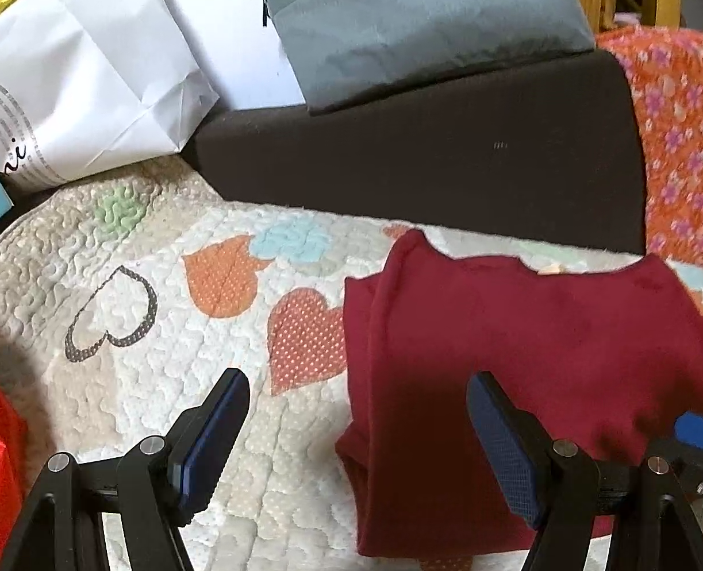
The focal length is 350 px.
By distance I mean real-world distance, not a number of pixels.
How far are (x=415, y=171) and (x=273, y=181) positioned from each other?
0.18 metres

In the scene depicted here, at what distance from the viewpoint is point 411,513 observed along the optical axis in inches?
6.55

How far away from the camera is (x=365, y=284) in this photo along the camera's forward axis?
29.6 centimetres

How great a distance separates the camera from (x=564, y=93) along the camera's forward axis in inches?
11.54

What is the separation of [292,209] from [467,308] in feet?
0.82

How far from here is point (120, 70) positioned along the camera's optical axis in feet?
0.99

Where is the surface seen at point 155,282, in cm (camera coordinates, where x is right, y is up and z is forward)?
(-19.8, 0.3, 31.9)

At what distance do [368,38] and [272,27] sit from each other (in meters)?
0.20

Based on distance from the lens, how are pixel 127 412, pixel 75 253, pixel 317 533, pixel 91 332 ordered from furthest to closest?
pixel 75 253 → pixel 91 332 → pixel 127 412 → pixel 317 533

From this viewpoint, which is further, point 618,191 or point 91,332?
point 618,191

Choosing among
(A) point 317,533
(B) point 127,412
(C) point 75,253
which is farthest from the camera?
(C) point 75,253

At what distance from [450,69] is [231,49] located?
348 mm

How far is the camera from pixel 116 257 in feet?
1.16

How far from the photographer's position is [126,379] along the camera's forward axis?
24.3 centimetres

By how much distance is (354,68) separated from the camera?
1.124 ft

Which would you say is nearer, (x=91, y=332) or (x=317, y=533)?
(x=317, y=533)

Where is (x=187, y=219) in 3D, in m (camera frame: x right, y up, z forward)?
(-0.205, 0.084, 0.406)

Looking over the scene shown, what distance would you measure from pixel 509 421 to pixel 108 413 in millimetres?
280

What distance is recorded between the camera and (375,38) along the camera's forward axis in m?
0.32

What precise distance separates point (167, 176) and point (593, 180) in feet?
1.85

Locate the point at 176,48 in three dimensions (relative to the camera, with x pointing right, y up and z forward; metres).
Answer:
(-0.237, 0.320, 0.357)

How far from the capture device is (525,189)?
0.37 meters

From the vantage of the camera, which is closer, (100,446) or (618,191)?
(100,446)
